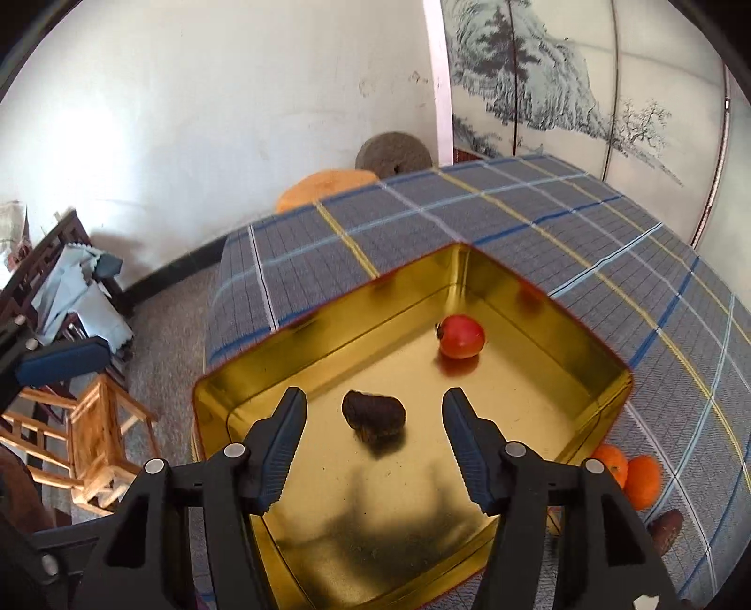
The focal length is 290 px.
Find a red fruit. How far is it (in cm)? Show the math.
Position in the image: (461, 337)
Edge pixels: (459, 314), (463, 359)
Span in pixels = √((463 − 459)² + (359 − 314)²) = 45 px
Actual span ≈ 3.2 cm
Distance from the camera = focal length × actual span ÷ span in pixels = 290 × 3.2 ÷ 45 = 20.6 cm
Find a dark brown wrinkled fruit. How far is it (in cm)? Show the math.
Position in the image: (373, 415)
Edge pixels: (342, 413), (405, 423)
Span in pixels = √((405 − 342)² + (423 − 413)²) = 64 px
Actual span ≈ 3.7 cm
Distance from the camera = focal length × actual span ÷ span in pixels = 290 × 3.7 ÷ 64 = 16.8 cm
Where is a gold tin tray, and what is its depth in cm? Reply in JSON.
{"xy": [329, 319], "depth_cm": 20.0}
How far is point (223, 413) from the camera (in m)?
0.179
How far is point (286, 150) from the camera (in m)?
1.281
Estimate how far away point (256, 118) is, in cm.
109.5
